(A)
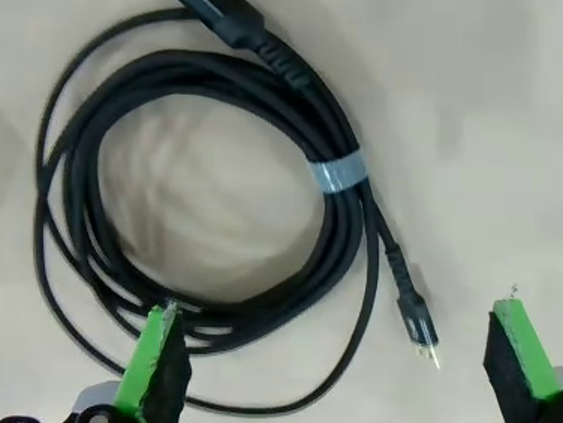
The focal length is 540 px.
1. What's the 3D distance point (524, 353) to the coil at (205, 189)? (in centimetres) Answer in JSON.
{"answer_cm": 13.9}
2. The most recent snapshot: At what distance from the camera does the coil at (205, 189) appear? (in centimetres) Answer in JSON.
{"answer_cm": 21.4}
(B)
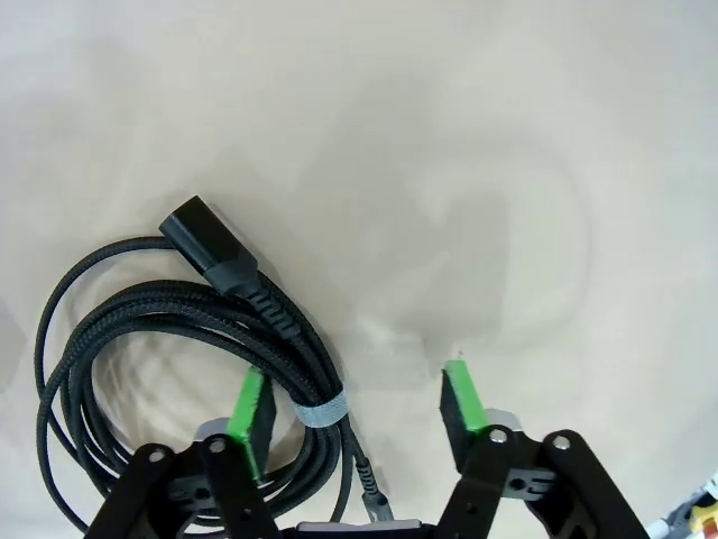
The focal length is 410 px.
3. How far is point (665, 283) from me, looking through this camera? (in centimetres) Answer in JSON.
{"answer_cm": 15.4}
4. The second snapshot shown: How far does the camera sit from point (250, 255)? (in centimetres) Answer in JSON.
{"answer_cm": 12.6}
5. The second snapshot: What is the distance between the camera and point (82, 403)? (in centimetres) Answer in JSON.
{"answer_cm": 14.3}
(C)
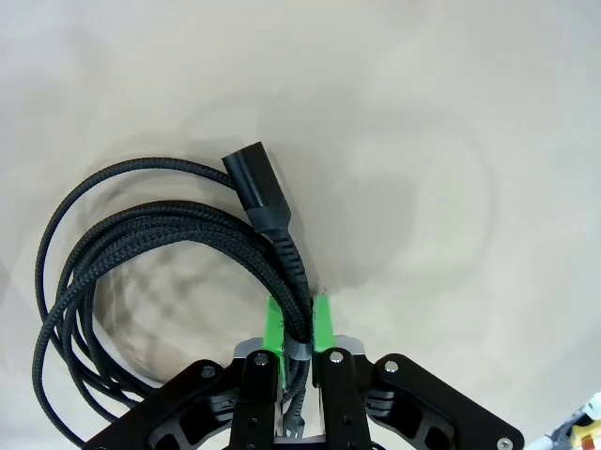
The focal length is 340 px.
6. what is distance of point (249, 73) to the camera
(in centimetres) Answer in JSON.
{"answer_cm": 11.7}
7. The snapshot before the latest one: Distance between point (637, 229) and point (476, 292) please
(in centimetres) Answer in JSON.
{"answer_cm": 7.9}
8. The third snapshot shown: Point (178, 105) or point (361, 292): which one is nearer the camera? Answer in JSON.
{"answer": "point (178, 105)"}
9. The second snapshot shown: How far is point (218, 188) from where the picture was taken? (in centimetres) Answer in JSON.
{"answer_cm": 12.5}
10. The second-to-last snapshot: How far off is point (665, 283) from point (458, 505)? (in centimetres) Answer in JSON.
{"answer_cm": 15.3}
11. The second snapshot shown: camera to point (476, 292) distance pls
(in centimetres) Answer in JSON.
{"answer_cm": 14.6}
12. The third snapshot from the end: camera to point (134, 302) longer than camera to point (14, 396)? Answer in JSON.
{"answer": false}
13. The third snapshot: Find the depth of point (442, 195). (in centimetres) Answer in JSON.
{"answer_cm": 14.1}
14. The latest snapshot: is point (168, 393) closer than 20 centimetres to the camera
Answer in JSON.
{"answer": true}
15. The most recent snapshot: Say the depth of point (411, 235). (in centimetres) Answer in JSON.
{"answer_cm": 14.6}
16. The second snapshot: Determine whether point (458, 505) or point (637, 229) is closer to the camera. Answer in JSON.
{"answer": "point (458, 505)"}
